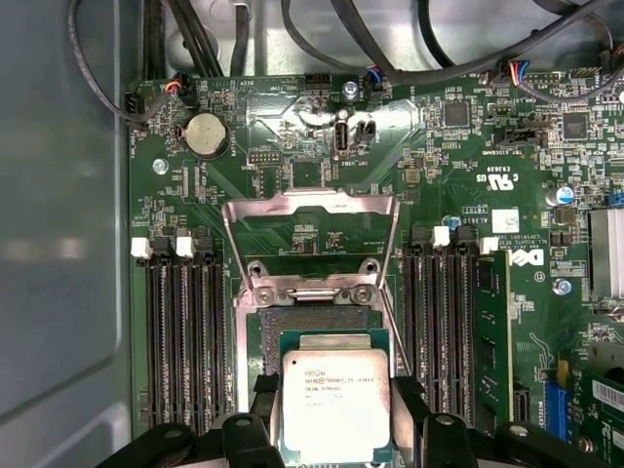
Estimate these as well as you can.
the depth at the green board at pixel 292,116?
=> I'd say 19.0 centimetres.
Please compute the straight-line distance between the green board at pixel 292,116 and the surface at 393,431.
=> Close to 14.6 centimetres.
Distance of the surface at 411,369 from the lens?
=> I'd estimate 18.4 centimetres.
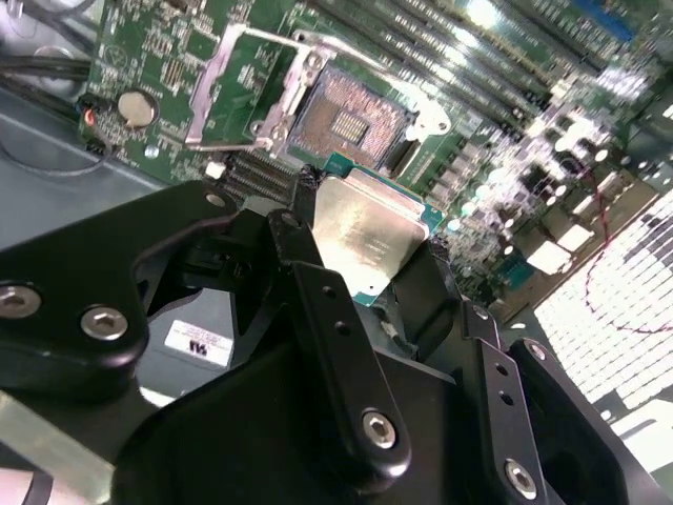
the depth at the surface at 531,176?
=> I'd say 26.1 centimetres.
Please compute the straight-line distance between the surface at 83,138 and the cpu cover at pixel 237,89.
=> Close to 10.2 centimetres.
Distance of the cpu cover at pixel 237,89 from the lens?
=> I'd estimate 23.5 centimetres.
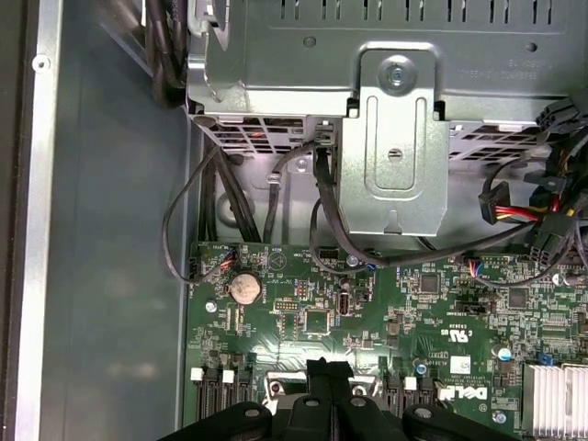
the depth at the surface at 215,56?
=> I'd say 11.8 centimetres.
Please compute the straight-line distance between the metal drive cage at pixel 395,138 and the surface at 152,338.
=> Close to 16.5 centimetres.
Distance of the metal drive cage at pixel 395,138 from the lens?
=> I'd estimate 16.3 centimetres.
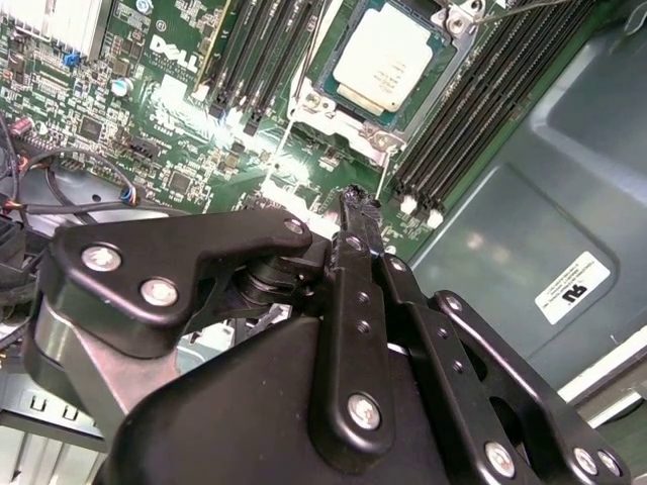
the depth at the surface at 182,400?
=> I'd say 5.8 centimetres.
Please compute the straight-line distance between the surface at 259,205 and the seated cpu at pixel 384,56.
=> Close to 11.8 centimetres.
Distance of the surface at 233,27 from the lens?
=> I'd estimate 20.1 centimetres.
